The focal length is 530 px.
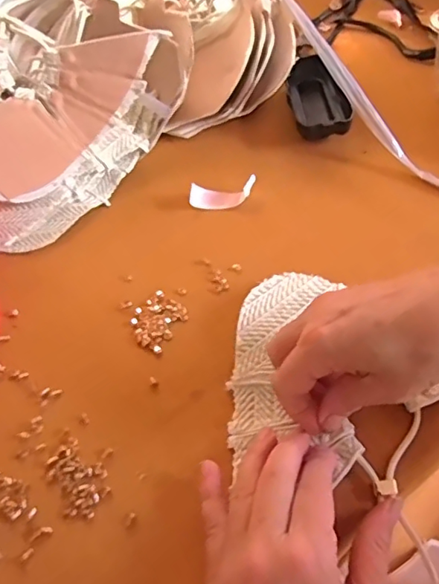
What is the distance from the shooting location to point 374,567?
0.269 meters

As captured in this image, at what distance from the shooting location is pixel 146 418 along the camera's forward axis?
352 millimetres

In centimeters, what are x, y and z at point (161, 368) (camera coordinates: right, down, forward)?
(-3.9, 5.2, 37.2)

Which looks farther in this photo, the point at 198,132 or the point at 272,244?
the point at 198,132

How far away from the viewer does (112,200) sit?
471 mm

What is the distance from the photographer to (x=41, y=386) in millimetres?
374

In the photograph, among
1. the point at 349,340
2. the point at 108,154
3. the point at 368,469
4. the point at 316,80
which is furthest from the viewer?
the point at 316,80

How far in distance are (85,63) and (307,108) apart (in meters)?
0.210

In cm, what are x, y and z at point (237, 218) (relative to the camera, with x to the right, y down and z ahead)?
(1.5, -6.1, 44.0)

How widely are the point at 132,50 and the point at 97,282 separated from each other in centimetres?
19.5

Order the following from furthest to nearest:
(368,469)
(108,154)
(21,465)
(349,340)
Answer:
(108,154) > (21,465) > (368,469) > (349,340)

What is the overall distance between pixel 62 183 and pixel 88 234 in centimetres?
5.1

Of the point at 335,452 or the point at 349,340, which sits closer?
the point at 349,340

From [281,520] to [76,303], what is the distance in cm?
23.1

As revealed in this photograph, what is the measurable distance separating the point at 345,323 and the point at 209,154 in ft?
0.892

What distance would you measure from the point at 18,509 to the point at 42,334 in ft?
0.402

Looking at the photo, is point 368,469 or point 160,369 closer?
point 368,469

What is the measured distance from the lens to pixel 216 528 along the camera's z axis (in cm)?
29.1

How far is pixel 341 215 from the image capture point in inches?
16.65

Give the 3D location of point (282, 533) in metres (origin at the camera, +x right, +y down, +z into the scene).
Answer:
(0.030, 0.116, 0.258)

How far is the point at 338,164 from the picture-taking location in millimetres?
460

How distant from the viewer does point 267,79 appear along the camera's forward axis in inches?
19.70

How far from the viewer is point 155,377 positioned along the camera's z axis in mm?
367
